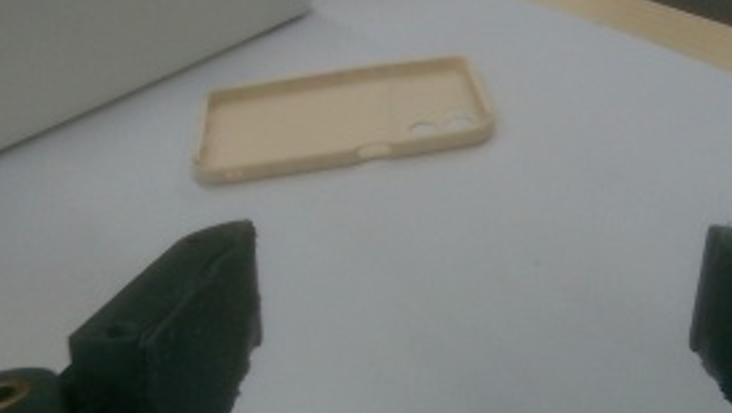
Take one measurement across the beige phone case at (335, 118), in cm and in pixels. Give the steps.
Physical size: about 16.8 cm
Edge pixels: (204, 139), (485, 95)
Size in the image = sqrt((485 - 204)^2 + (139 - 95)^2) = 284 px
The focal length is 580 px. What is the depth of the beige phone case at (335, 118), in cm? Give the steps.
Distance from the camera = focal length * physical size / size in the image = 580 * 16.8 / 284 = 34.3 cm
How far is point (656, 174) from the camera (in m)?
0.298
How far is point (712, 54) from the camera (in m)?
0.411
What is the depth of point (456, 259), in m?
0.266
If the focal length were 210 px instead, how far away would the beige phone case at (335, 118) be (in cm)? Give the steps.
Distance from the camera = focal length * physical size / size in the image = 210 * 16.8 / 284 = 12.4 cm
